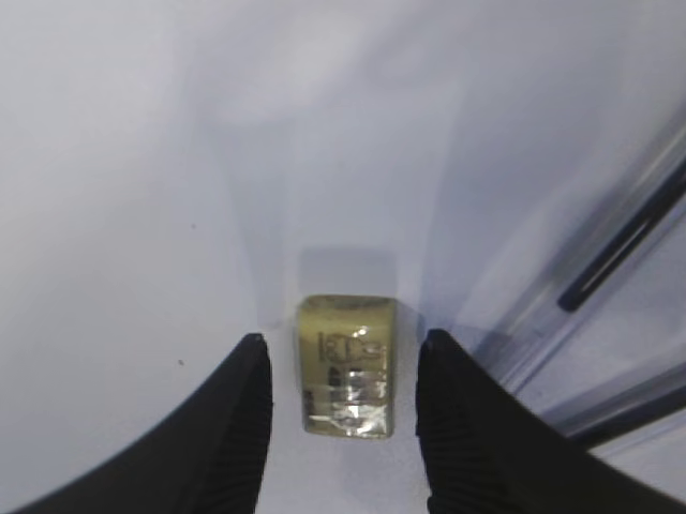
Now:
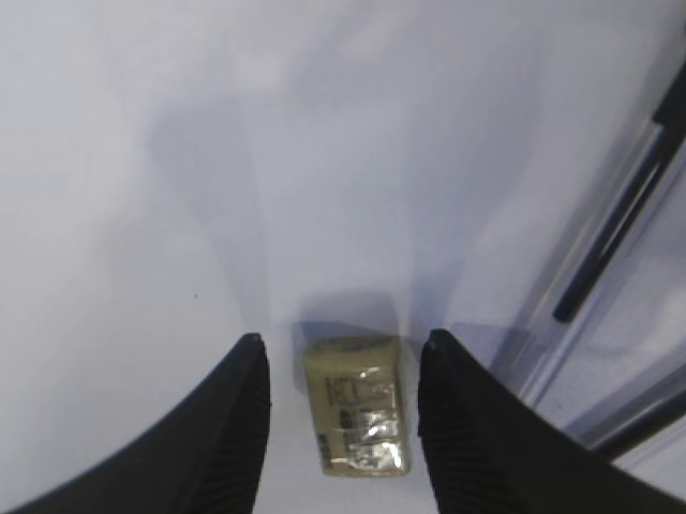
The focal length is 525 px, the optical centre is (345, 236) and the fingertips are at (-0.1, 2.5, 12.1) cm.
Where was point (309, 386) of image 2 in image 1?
[300, 339]
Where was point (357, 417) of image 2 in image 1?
[346, 375]
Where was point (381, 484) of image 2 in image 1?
[362, 445]
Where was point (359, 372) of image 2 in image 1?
[354, 331]
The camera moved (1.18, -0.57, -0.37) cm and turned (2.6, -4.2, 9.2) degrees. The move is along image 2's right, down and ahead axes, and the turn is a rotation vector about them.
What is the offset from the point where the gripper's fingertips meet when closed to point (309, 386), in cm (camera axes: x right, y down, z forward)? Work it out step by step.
In image 1: (300, 339)
Lens distortion: small
With the camera's turn undone = (300, 339) rotated by (-2.6, 4.2, -9.2) degrees = (357, 366)
Disparity in x = 357 - 309 = 48 px
Pixels from centre = 357 - 345 = 12 px
Depth = (focal length * move right - pixels from centre * move ahead) / disparity = (525 * 1.18 - 12 * (-0.37)) / 48 = (619.5 - (-4.44)) / 48 = 623.94 / 48 = 13.0 cm
Right of the camera = (x - centre x) * depth / focal length = (309 - 345) * 13.0 / 525 = -0.9 cm
Down from the camera = (y - centre y) * depth / focal length = (386 - 236) * 13.0 / 525 = 3.7 cm
Offset = (right, down, depth) - fingertips = (-0.9, 3.7, 13.0) - (-0.1, 2.5, 12.1) = (-0.8, 1.2, 0.9) cm
Would the fingertips close on that exact spot? maybe
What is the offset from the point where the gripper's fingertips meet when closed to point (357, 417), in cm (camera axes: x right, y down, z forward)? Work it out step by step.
In image 1: (346, 375)
Lens distortion: small
With the camera's turn undone = (346, 375) rotated by (-2.6, 4.2, -9.2) degrees = (409, 396)
Disparity in x = 409 - 357 = 52 px
Pixels from centre = 409 - 345 = 64 px
Depth = (focal length * move right - pixels from centre * move ahead) / disparity = (525 * 1.18 - 64 * (-0.37)) / 52 = (619.5 - (-23.68)) / 52 = 643.18 / 52 = 12.4 cm
Right of the camera = (x - centre x) * depth / focal length = (357 - 345) * 12.4 / 525 = 0.3 cm
Down from the camera = (y - centre y) * depth / focal length = (417 - 236) * 12.4 / 525 = 4.3 cm
Offset = (right, down, depth) - fingertips = (0.3, 4.3, 12.4) - (-0.1, 2.5, 12.1) = (0.4, 1.8, 0.3) cm
Would the fingertips close on that exact spot? maybe
